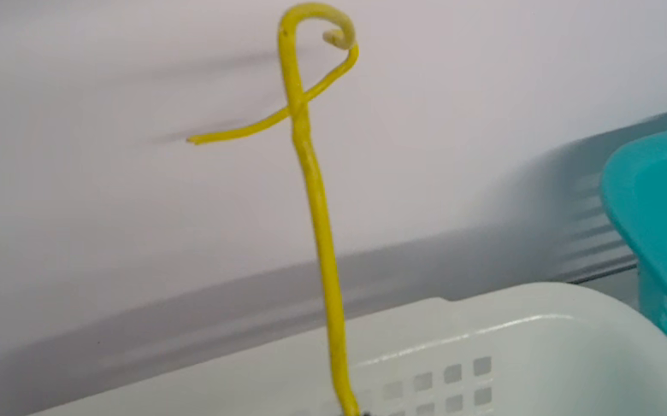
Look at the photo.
**Question:** What's the range from the camera to pixel (242, 61)?
**Answer:** Somewhere near 19.8 centimetres.

**Question:** What's the range from the camera to pixel (569, 95)?
**Answer:** Somewhere near 24.0 centimetres.

**Question:** What's the range from the camera to pixel (548, 354)?
**Answer:** Somewhere near 20.4 centimetres.

